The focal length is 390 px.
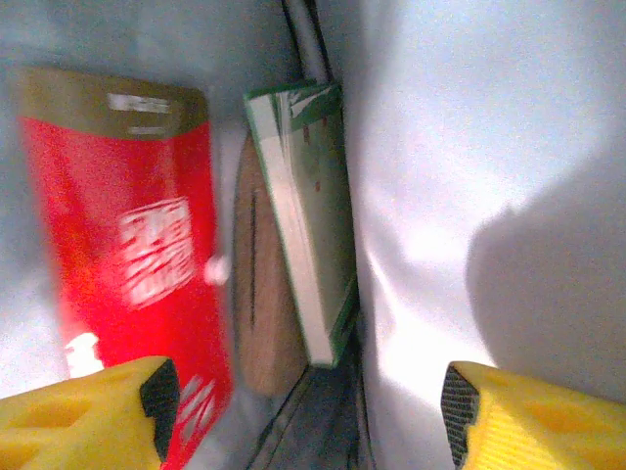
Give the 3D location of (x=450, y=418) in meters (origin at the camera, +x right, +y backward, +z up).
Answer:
(0.034, -0.090, -0.043)

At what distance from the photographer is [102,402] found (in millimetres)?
68

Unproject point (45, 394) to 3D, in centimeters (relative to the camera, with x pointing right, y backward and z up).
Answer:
(-4.9, -7.1, -2.9)

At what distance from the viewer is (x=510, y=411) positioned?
0.217 feet

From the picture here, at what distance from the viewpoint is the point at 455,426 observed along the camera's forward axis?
87mm

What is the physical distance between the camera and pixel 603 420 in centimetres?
6.4

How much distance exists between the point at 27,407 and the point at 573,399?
99 mm

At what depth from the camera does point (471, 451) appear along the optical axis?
0.08m

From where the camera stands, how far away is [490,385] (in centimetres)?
7.6

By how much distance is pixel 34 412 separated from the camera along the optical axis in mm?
67

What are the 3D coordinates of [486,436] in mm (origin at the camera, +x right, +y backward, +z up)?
(34, -73, -38)

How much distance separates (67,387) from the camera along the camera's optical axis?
74 millimetres

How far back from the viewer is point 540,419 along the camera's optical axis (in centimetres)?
7.0
